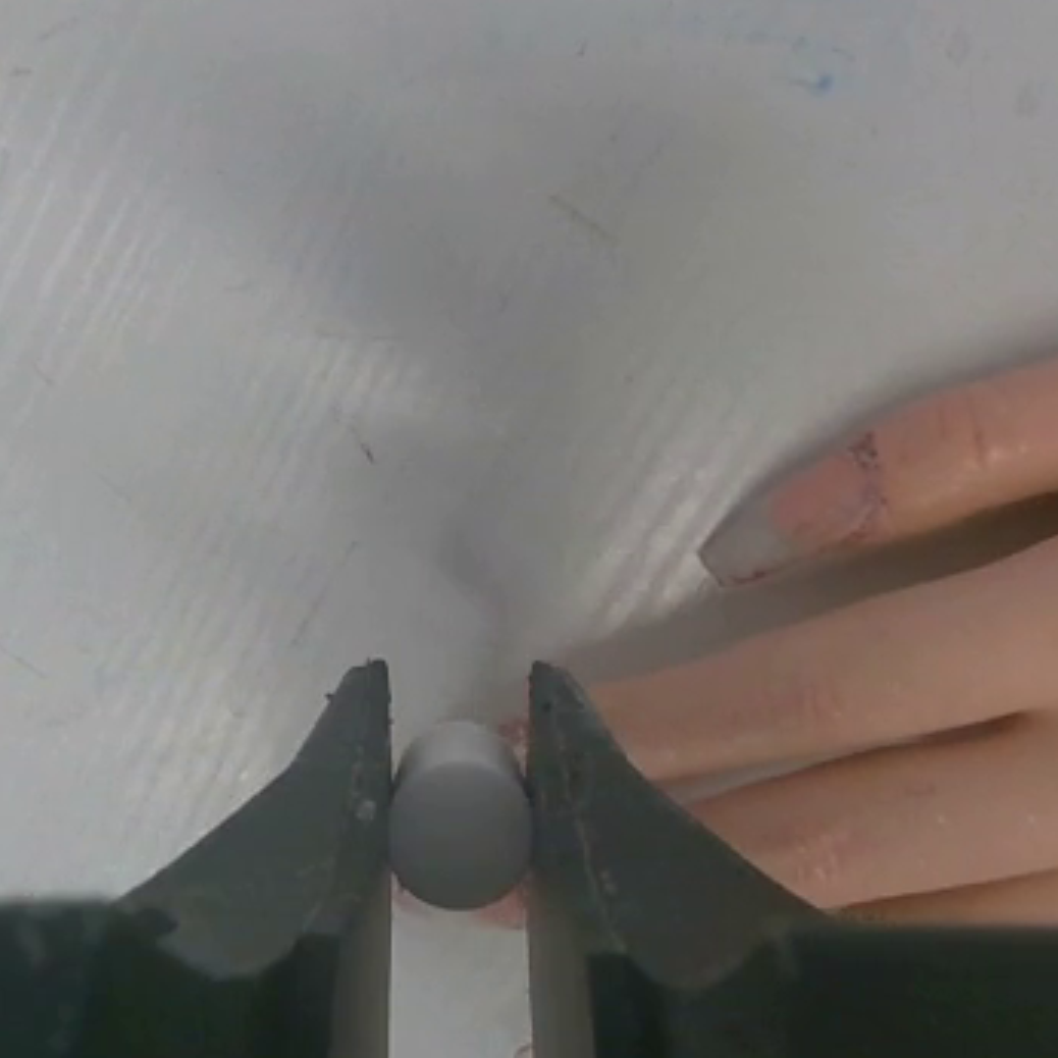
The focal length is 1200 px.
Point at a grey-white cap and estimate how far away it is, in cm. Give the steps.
Location: (457, 830)
Edge pixels: (460, 723), (460, 909)
Size in pixels = 909 - 723 = 186 px
Actual size ≈ 1.9 cm
Distance = focal length · actual size / size in pixels = 1200 · 1.9 / 186 = 12.3 cm
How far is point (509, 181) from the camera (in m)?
0.16
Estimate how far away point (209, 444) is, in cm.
16.7
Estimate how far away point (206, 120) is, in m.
0.16
